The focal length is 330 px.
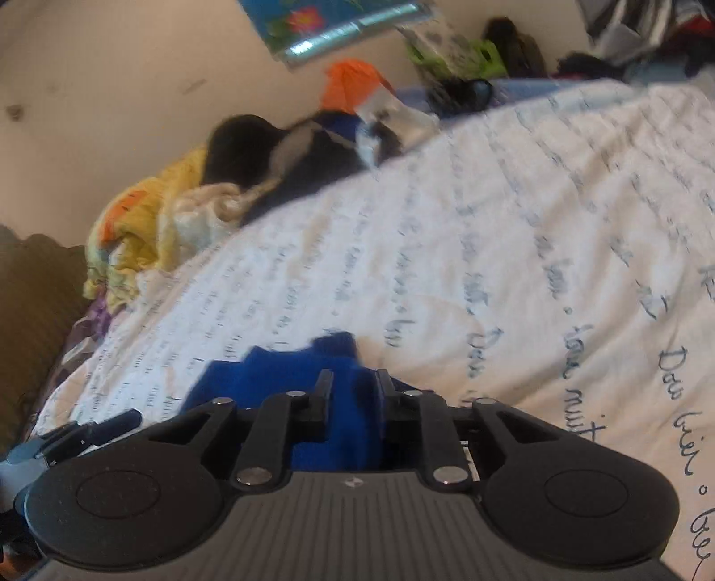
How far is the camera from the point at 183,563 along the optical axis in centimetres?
3.3

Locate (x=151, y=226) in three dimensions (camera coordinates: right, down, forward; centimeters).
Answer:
(-59.2, -22.2, 82.5)

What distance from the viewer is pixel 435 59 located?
1.699 meters

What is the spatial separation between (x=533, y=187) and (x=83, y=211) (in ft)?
8.365

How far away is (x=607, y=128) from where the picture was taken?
1.030ft

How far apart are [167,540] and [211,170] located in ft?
3.276

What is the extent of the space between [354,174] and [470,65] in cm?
180.2

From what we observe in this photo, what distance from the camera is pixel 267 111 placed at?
5.926 ft

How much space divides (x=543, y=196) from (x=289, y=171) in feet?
1.929

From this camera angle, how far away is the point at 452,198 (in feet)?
1.215

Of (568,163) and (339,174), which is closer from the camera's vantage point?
(568,163)

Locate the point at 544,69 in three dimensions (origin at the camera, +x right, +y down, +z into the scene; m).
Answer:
(1.324, -1.629, 1.626)

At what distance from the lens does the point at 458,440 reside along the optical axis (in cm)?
6.9

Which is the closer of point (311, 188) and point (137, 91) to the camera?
point (311, 188)

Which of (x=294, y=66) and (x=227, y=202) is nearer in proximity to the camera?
(x=227, y=202)

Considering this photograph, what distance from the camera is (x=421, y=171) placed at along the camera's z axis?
47.4cm

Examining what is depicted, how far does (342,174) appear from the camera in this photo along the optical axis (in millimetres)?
672
